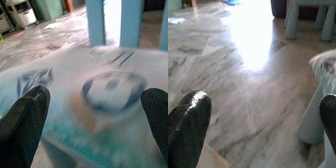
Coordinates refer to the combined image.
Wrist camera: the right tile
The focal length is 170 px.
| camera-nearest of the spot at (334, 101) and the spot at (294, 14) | spot at (334, 101) |
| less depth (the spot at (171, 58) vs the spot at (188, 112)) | spot at (188, 112) |
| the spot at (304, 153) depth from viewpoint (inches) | 20.3 |
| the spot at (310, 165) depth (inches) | 19.1 |
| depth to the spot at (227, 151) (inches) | 20.7 |
